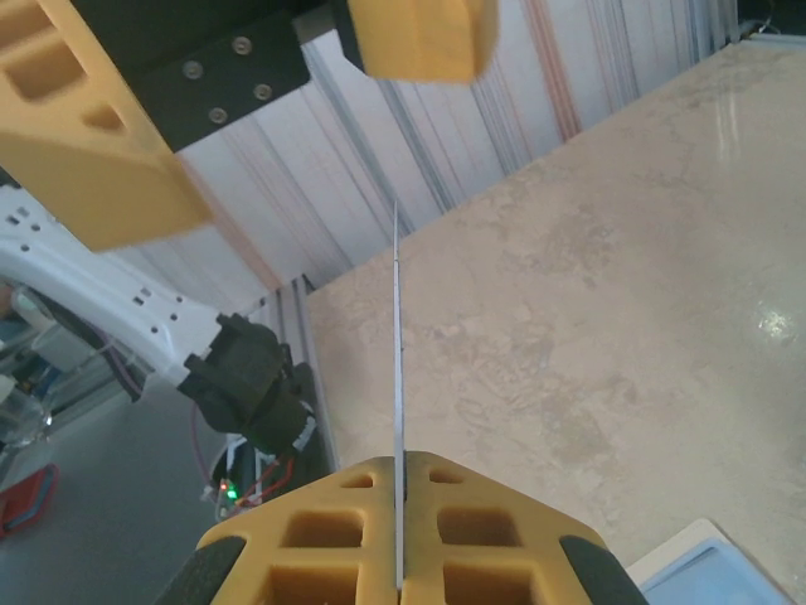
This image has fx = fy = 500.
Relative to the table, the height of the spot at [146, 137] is 34.0cm.
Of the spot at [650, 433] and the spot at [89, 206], the spot at [89, 206] is higher.
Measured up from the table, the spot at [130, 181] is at 33.6cm.
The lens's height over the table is 34.9cm.
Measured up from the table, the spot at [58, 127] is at 34.8cm.
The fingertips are 27.2cm off the table.
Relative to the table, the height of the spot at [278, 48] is 33.4cm.
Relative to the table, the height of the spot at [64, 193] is 33.9cm.
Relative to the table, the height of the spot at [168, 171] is 33.5cm.
